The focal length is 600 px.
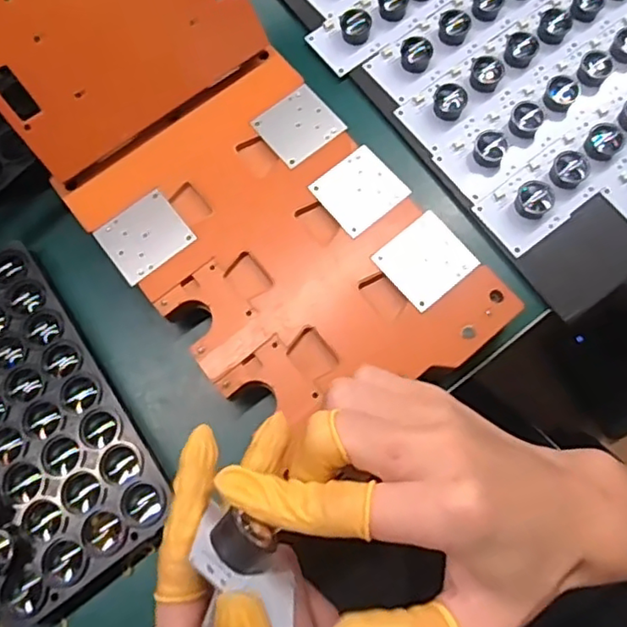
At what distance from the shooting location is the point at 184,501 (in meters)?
0.241

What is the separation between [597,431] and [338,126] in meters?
0.695

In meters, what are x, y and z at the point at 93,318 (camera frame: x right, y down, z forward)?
(-0.142, 0.002, 0.392)

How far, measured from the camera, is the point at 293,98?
0.383 metres

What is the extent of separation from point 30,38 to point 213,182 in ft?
0.420

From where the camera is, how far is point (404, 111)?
0.410 meters

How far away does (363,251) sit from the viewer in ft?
1.175

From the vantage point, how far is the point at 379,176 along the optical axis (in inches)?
14.50

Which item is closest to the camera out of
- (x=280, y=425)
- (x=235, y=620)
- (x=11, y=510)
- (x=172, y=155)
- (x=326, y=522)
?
(x=235, y=620)

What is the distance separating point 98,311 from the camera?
39.3 centimetres

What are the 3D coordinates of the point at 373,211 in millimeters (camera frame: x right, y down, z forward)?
(37, -63, 362)

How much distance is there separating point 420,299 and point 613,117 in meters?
0.202

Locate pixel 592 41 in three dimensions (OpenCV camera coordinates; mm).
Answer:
(205, -200, 417)

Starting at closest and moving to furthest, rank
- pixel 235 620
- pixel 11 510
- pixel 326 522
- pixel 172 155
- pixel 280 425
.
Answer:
pixel 235 620 < pixel 326 522 < pixel 280 425 < pixel 11 510 < pixel 172 155

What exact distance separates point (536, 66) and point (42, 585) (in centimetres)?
44.5

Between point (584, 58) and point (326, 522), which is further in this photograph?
point (584, 58)

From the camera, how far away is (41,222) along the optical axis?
0.411 m

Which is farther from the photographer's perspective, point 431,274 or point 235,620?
point 431,274

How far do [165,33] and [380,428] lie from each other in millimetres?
266

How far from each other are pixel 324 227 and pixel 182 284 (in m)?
0.092

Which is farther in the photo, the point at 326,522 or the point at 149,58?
the point at 149,58

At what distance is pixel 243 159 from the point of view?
0.374 m

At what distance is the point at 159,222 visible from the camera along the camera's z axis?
0.365 meters
